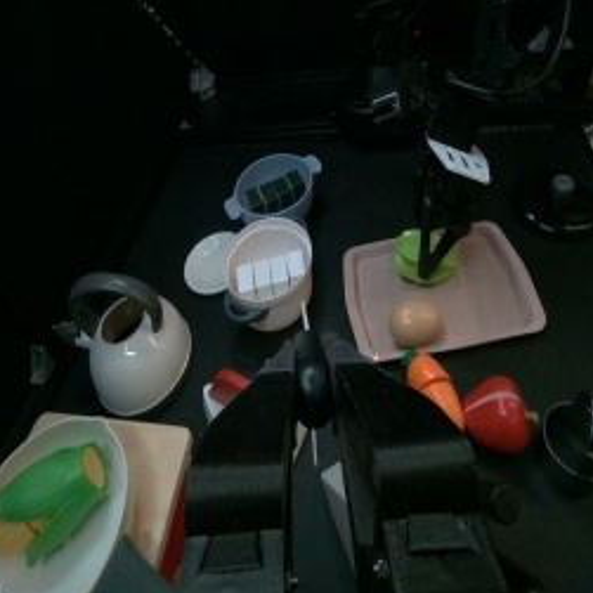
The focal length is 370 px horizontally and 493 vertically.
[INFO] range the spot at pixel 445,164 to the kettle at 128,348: 417 mm
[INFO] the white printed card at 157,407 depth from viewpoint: No white printed card in view
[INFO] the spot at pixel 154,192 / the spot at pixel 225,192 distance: 154 mm
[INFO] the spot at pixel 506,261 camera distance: 524 mm
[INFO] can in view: No
